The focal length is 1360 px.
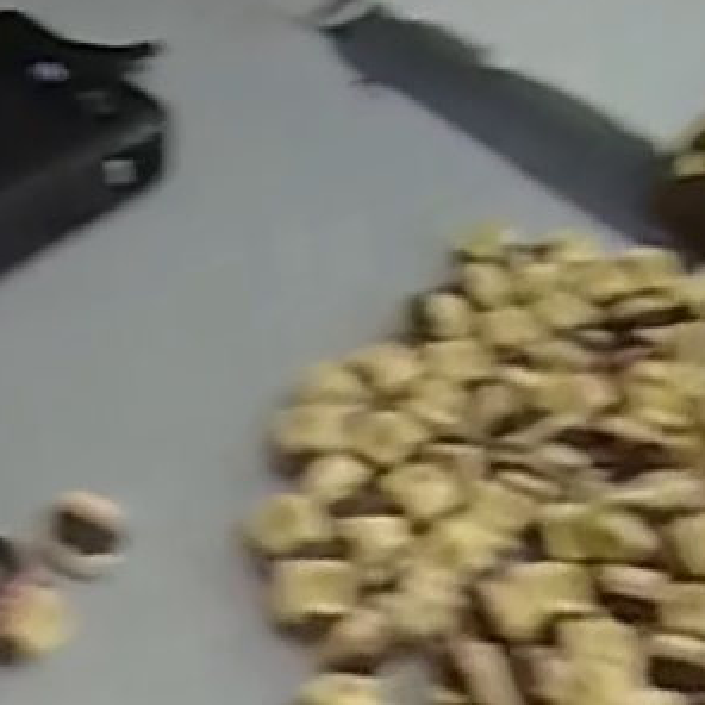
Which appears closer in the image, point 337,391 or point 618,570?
point 618,570

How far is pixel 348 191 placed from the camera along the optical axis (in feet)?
1.340

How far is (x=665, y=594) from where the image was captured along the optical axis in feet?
0.967

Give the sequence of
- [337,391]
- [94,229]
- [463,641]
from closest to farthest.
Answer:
[463,641] → [337,391] → [94,229]

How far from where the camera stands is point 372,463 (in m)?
0.312

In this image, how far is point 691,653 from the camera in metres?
0.285

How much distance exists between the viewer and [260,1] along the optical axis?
18.11 inches

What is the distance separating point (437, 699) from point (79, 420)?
0.122 m

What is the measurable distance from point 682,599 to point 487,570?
0.138ft

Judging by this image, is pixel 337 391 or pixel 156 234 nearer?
pixel 337 391

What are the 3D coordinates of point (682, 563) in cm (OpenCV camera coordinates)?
(7.1, 4.5, 29.4)

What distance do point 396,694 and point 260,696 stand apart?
1.08 inches

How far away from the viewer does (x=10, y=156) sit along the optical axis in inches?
13.90

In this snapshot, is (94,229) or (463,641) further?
(94,229)

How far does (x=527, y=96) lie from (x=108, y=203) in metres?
0.151

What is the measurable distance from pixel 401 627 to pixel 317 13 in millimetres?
253

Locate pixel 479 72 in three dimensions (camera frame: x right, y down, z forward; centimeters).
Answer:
(4.2, -9.2, 44.3)

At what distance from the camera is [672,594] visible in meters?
0.295

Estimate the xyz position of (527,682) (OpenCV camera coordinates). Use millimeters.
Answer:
(35, 66, 274)

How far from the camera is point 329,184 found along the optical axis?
1.338 feet

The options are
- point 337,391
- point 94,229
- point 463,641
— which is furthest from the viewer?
point 94,229

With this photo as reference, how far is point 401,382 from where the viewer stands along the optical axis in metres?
0.329

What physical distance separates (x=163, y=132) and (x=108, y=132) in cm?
1.7
